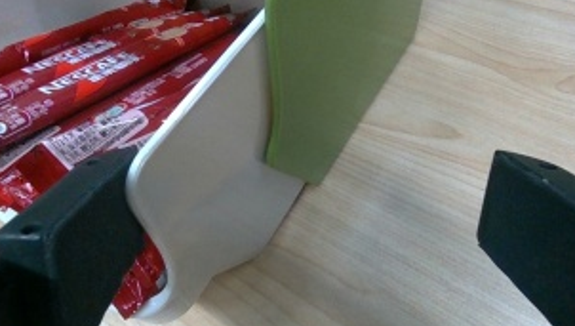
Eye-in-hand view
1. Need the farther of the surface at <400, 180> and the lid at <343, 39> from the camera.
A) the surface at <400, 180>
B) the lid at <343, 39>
A
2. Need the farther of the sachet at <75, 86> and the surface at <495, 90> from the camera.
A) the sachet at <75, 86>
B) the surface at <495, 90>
B
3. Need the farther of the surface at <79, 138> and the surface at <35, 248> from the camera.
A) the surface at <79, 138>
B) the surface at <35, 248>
A
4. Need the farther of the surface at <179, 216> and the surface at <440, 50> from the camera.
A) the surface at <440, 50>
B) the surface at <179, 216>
A
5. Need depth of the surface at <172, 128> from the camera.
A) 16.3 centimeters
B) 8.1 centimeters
B
